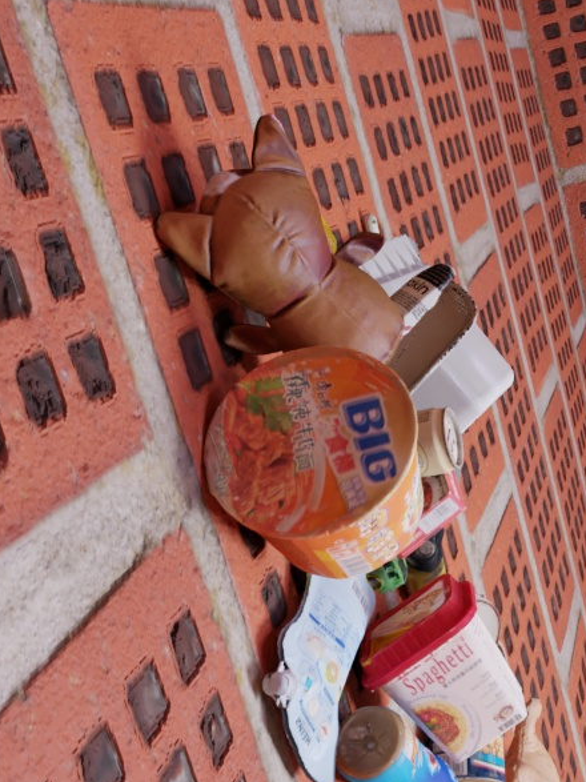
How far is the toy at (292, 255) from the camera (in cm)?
90.4
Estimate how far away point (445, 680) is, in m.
0.989
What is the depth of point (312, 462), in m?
0.825
